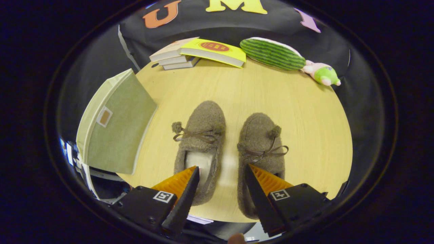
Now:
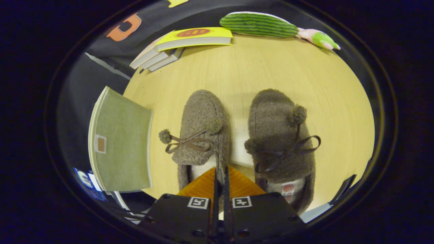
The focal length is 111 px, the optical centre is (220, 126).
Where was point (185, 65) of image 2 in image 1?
[198, 74]
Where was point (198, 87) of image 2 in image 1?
[205, 97]
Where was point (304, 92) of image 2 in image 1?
[287, 119]
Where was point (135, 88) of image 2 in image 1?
[144, 80]
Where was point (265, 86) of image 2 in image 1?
[258, 110]
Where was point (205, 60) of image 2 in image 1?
[216, 76]
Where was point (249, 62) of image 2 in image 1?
[252, 87]
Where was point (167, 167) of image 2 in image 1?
[157, 158]
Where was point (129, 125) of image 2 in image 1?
[135, 111]
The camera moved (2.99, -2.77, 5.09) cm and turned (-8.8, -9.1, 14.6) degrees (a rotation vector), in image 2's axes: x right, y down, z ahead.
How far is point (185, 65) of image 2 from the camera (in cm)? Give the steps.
Same point in image 1: (198, 74)
Lens distortion: too large to triangulate
Estimated depth ≈ 31.5 cm
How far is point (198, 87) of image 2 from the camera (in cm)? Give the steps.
Same point in image 1: (205, 97)
Lens distortion: too large to triangulate
Estimated depth ≈ 25.9 cm
